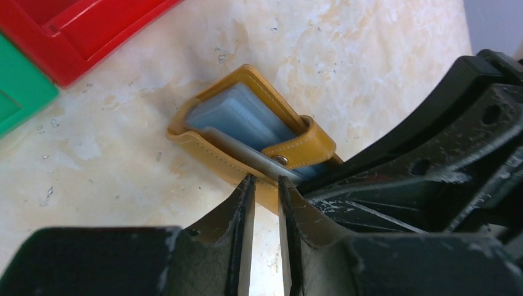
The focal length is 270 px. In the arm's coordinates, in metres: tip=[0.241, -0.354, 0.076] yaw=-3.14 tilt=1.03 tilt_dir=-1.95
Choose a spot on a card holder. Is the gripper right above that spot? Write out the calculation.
Card holder: at (304, 152)
Going straight down, the gripper lands at: (265, 182)
Error right in the picture: about 0.012 m
Error up in the picture: about 0.017 m
Picture right, in the arm's axes = (cos(yaw), sin(yaw)) = (cos(-3.14), sin(-3.14)) = (-1.000, -0.002)
Picture up, in the arm's axes = (-sin(yaw), cos(yaw)) = (0.002, -1.000)
Move = error right * picture right + error up * picture up = 0.012 * (-1.000, -0.002) + 0.017 * (0.002, -1.000) = (-0.012, -0.017) m
New position = tip + move = (0.241, -0.354) + (-0.012, -0.017) = (0.229, -0.371) m
Length of the move = sqrt((-0.012)^2 + (-0.017)^2) = 0.021 m
Lined up (within 0.02 m)? 0.021 >= 0.02, so no
